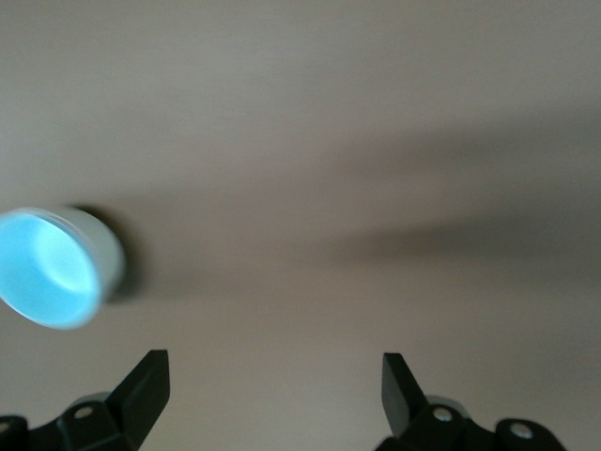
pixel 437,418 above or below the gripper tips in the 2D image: below
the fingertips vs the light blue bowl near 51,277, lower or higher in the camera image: lower
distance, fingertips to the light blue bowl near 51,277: 0.352 m
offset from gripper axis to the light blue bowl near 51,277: left 0.263 m / down 0.023 m
